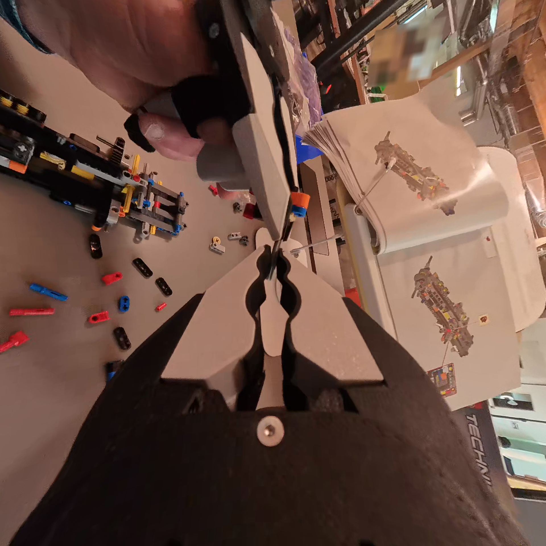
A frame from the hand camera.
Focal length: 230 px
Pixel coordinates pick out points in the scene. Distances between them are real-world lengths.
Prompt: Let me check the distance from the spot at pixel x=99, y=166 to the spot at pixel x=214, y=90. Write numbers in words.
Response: One hundred fifty-three millimetres.

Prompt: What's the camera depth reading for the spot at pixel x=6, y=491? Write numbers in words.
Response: One hundred fifty-one millimetres.

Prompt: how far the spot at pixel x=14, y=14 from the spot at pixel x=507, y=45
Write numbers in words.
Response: Seven thousand four hundred eighty-four millimetres.

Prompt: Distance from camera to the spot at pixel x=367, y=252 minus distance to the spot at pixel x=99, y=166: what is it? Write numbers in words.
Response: Eighty-eight millimetres.

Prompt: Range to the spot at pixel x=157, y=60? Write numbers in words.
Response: One hundred twenty-nine millimetres.

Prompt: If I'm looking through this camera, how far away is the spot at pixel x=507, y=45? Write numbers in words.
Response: Four thousand three hundred forty millimetres.

